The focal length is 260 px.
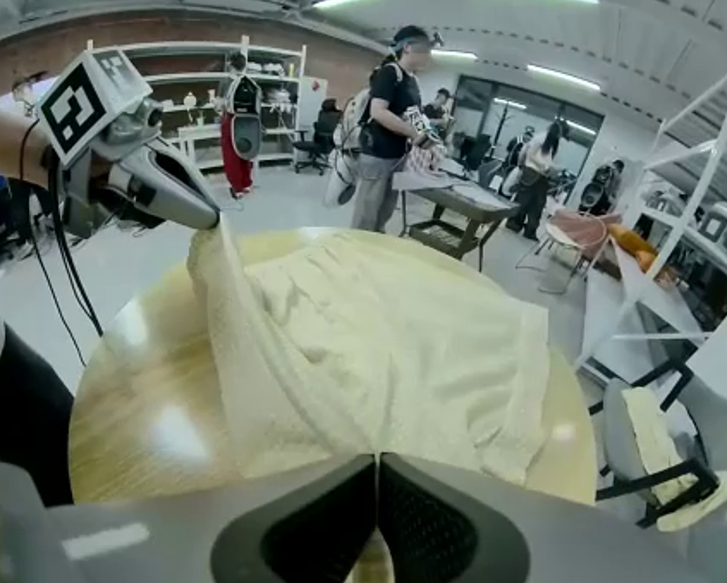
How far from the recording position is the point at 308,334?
273 millimetres

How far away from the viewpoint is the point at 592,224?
7.082 feet

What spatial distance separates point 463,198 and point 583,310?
1.752m

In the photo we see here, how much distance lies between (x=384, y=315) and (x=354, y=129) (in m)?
1.615

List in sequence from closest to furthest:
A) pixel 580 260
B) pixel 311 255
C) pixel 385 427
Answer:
pixel 385 427 < pixel 311 255 < pixel 580 260

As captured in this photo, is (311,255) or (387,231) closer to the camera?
(311,255)

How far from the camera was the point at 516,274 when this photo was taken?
2.218 metres

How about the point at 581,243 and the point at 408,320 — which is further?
the point at 581,243

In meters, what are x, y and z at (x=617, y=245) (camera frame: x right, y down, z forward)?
(2.077, -0.459, 1.601)

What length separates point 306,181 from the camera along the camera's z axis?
12.131 ft

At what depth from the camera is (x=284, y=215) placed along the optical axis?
255.0 centimetres

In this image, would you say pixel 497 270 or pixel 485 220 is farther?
pixel 497 270

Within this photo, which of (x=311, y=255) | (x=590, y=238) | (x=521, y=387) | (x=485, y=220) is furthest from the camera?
(x=590, y=238)

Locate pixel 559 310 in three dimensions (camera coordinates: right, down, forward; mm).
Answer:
(1652, 119, 1858)

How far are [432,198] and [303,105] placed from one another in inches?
156.79

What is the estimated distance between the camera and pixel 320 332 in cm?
27.7

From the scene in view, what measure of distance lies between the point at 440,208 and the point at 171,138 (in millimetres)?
3767

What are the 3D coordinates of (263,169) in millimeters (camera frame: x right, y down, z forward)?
(-1641, -2028, 4068)

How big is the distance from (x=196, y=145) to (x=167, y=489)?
15.732 feet

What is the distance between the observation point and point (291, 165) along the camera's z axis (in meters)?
4.466

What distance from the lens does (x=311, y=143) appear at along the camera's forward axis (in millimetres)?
4013

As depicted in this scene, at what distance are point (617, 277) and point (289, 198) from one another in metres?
4.632

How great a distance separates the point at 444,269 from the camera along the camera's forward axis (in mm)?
444
